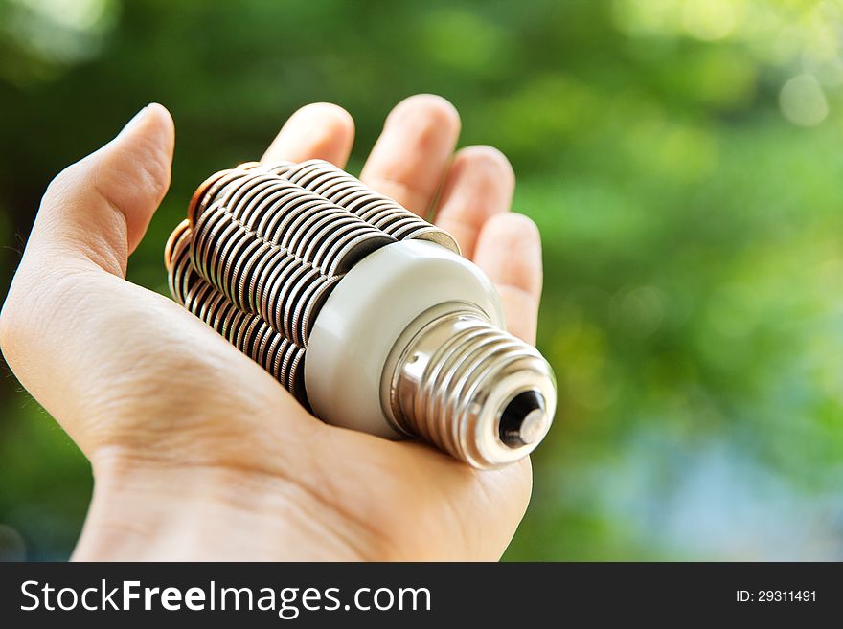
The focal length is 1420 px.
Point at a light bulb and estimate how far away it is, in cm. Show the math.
Position in the image: (360, 309)
Edges: (191, 200), (547, 430)
Apparent size = sqrt((547 - 191)**2 + (430 - 200)**2) = 424 px
Physical size ~ 6.4 cm
Distance = focal length * physical size / apparent size = 1420 * 6.4 / 424 = 21.4 cm
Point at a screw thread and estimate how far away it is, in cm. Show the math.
Position in the image: (472, 391)
Edges: (401, 354), (547, 427)
Apparent size = sqrt((547 - 401)**2 + (427 - 354)**2) = 163 px
Physical size ~ 2.3 cm
Distance = focal length * physical size / apparent size = 1420 * 2.3 / 163 = 20.0 cm
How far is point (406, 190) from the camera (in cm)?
30.5
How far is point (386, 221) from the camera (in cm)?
22.5
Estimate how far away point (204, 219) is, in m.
0.24
